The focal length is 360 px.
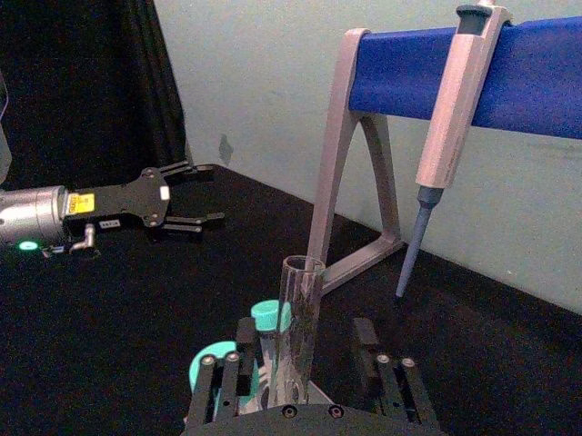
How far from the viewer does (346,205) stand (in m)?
0.584

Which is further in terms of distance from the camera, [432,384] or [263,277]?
[263,277]

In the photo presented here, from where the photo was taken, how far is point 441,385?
0.979ft

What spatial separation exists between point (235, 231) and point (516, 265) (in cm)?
38.0

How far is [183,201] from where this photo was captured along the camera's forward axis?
702 millimetres

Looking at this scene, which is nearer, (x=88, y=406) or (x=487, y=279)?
(x=88, y=406)

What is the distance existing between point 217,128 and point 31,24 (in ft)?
1.388

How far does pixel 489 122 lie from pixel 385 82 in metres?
0.100

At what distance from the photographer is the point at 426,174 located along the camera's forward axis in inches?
10.07

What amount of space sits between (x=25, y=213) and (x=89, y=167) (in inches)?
24.61

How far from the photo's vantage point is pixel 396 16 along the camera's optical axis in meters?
0.404

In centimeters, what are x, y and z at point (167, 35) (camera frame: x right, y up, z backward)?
(-28.8, 43.6, -84.7)

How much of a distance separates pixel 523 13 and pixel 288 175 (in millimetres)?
437

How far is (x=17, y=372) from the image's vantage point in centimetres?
34.1

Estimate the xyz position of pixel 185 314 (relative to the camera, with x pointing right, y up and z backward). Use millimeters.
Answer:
(-116, -108, -400)

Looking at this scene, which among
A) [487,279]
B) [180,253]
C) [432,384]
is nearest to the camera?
[432,384]

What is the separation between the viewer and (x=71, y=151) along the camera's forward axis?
0.843 metres

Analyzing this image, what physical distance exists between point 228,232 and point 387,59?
1.163ft

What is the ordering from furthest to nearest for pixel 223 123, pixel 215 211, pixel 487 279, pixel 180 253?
pixel 223 123 > pixel 215 211 > pixel 180 253 > pixel 487 279

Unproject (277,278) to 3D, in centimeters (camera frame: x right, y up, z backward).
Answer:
(-1.4, -7.5, -44.9)

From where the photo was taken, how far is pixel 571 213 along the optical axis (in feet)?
1.106

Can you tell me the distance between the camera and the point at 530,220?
1.206 feet
